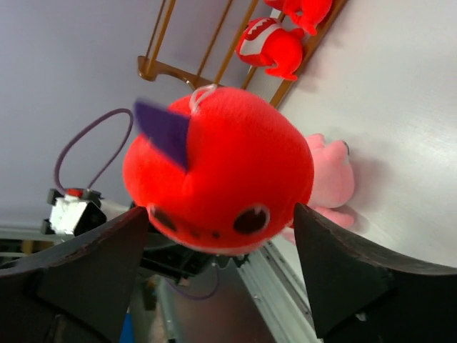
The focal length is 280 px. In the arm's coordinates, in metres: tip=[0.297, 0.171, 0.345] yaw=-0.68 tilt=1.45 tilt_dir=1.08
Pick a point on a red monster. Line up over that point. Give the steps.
Red monster: pixel (218, 166)
Going straight down, the gripper lands at: (220, 210)
Error right in the picture ≈ 0.017 m
Error up in the picture ≈ 0.016 m
Picture right, in the arm's axes = (cos(yaw), sin(yaw)) = (cos(-0.68), sin(-0.68)) = (0.778, -0.629)
Picture up, in the arm's axes = (-sin(yaw), cos(yaw)) = (0.629, 0.778)
Move = error right · picture right + error up · picture up = 0.017 · (0.778, -0.629) + 0.016 · (0.629, 0.778) = (0.023, 0.002) m
New position = tip + move = (0.297, 0.171) + (0.023, 0.002) = (0.320, 0.173) m
Distance to move = √(0.023² + 0.002²) = 0.023 m
Already lined up (within 0.02 m)? 0.023 ≥ 0.02, so no
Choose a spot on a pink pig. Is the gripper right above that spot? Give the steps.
Pink pig: pixel (333, 185)
Going straight down, the gripper lands at: (220, 210)
Error right in the picture ≈ -0.111 m, after correcting for the viewing angle (in raw pixels, the point is right of the landing spot)
Error up in the picture ≈ 0.118 m
Picture right, in the arm's axes = (cos(yaw), sin(yaw)) = (cos(-0.68), sin(-0.68)) = (0.778, -0.629)
Picture up, in the arm's axes = (-sin(yaw), cos(yaw)) = (0.629, 0.778)
Move = error right · picture right + error up · picture up = -0.111 · (0.778, -0.629) + 0.118 · (0.629, 0.778) = (-0.012, 0.162) m
New position = tip + move = (0.297, 0.171) + (-0.012, 0.162) = (0.285, 0.333) m
Distance to move = √((-0.012)² + 0.162²) = 0.162 m
Lined up (within 0.02 m)? 0.162 ≥ 0.02, so no
